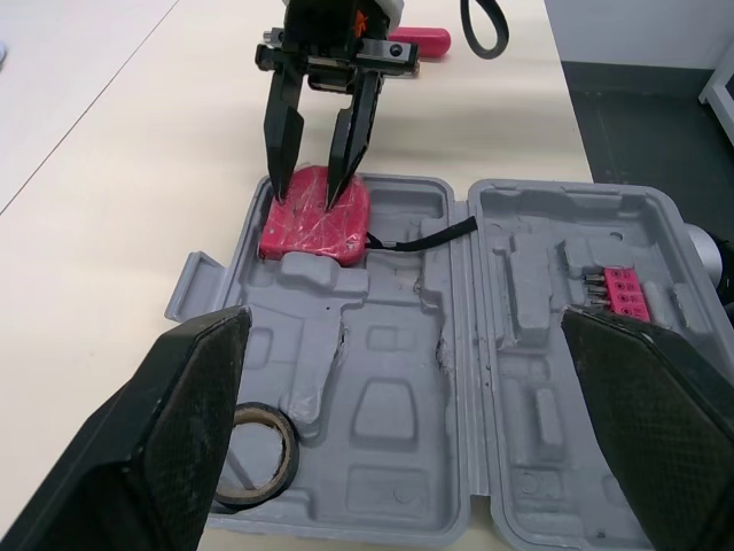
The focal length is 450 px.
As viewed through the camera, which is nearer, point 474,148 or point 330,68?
point 330,68

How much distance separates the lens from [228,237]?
0.282 meters

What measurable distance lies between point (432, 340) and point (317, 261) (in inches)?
2.92

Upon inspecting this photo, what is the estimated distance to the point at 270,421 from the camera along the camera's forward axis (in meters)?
0.197

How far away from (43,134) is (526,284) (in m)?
0.373

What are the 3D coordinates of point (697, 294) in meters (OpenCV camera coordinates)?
(0.165, 0.008, 0.224)

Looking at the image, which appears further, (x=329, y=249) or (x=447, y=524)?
(x=329, y=249)

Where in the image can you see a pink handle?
(419,43)

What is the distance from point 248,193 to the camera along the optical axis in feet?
1.000

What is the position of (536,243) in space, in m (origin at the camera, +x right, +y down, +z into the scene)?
(0.093, -0.019, 0.248)

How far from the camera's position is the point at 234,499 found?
0.177m

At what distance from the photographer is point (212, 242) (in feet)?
0.918

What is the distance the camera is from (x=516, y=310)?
224 mm

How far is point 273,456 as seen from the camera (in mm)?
190

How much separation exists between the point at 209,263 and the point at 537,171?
224mm

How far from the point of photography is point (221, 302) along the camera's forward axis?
0.737ft

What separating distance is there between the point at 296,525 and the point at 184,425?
12.2 cm

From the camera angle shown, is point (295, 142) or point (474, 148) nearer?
point (295, 142)
